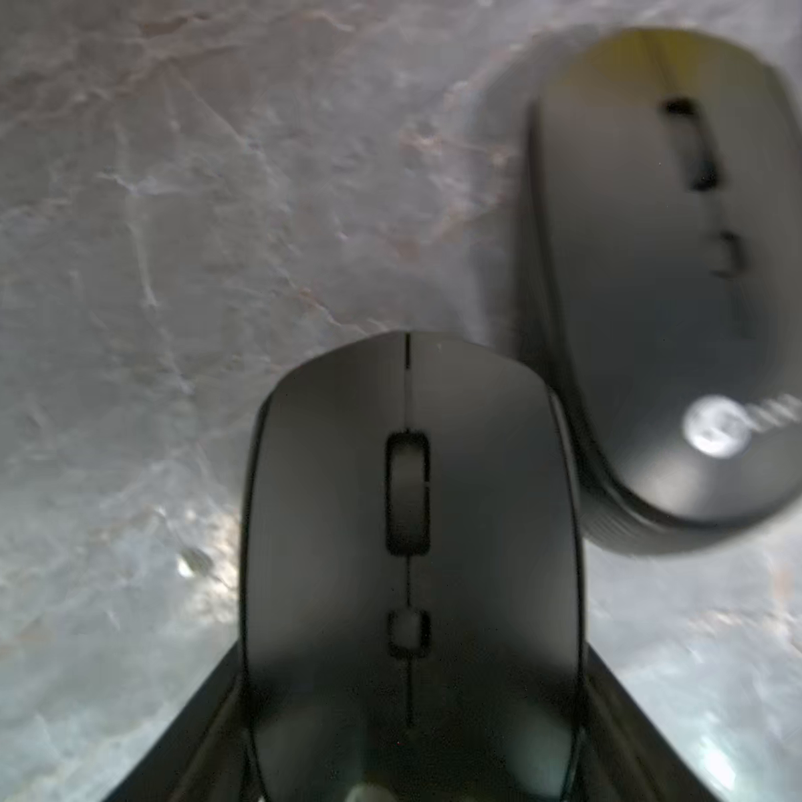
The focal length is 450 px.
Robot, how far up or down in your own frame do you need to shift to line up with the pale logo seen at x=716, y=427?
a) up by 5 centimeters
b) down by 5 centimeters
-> a) up by 5 centimeters
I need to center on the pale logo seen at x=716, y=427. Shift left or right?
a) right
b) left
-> a) right
